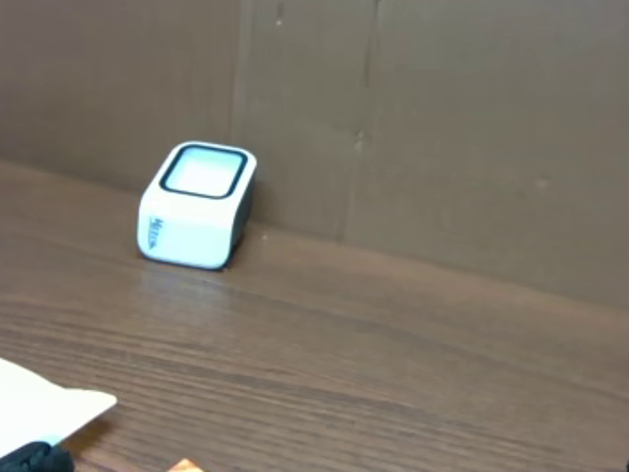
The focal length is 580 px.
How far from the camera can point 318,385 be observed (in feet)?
1.347

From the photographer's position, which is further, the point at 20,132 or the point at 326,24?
the point at 20,132

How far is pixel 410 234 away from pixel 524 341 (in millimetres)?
181

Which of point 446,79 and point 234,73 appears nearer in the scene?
point 446,79

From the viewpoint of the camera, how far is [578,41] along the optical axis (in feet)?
1.695

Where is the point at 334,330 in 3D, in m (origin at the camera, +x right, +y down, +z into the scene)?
(0.017, 0.079, 0.482)

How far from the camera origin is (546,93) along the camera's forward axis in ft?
1.769

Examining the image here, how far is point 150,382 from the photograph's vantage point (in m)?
0.397

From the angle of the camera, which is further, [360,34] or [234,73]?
[234,73]

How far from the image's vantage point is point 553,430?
0.390 meters

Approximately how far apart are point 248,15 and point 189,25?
7.1 centimetres

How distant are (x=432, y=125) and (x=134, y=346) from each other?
35.3 centimetres

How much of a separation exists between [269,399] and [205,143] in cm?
31.9

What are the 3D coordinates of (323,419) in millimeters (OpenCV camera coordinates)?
(6, 122, 379)

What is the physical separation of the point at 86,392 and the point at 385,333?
0.240 m

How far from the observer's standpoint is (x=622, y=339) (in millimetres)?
520

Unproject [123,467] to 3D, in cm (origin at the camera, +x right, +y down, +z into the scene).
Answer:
(-10.7, 13.1, 32.5)

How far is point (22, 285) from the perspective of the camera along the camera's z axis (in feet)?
1.615

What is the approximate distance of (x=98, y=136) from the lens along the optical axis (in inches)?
28.76

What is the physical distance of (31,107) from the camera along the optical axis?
75.2 cm

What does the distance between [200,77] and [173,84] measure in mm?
36

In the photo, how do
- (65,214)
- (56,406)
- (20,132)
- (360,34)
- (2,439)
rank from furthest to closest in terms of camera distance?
(20,132), (65,214), (360,34), (56,406), (2,439)

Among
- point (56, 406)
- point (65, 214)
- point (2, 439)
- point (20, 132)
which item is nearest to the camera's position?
point (2, 439)
